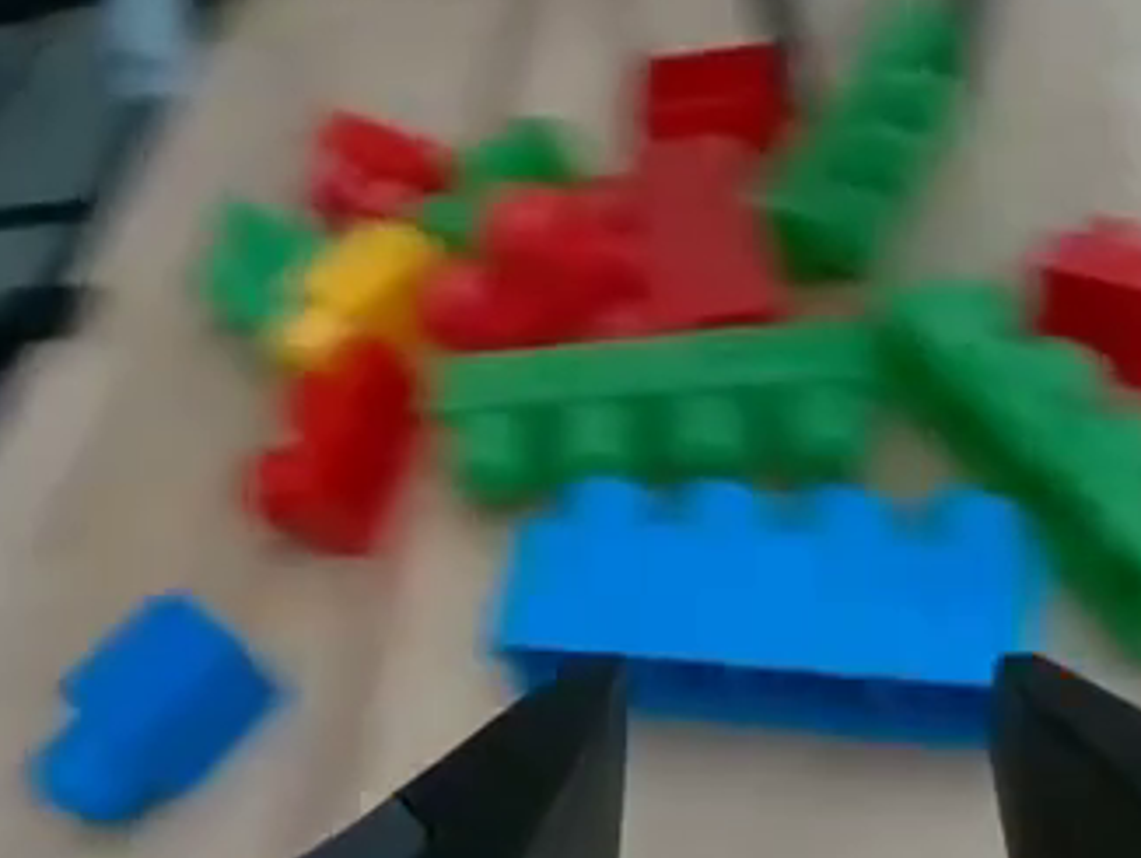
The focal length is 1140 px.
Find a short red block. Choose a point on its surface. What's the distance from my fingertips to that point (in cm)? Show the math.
Where the fingertips would meet: at (815, 699), depth ~ 10.9 cm
Short red block: at (327, 478), depth ~ 32.5 cm
Forward = object depth - fingertip depth = 32.5 - 10.9 = 21.6 cm
Right of the fingertips ~ -11.8 cm
Down from the fingertips ~ -2.6 cm
Straight-line distance = sqrt(forward**2 + right**2 + down**2) = sqrt(21.6**2 + (-11.8)**2 + (-2.6)**2) = 24.7 cm
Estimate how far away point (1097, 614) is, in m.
0.28
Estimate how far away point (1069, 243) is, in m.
0.32
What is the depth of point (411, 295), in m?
0.38
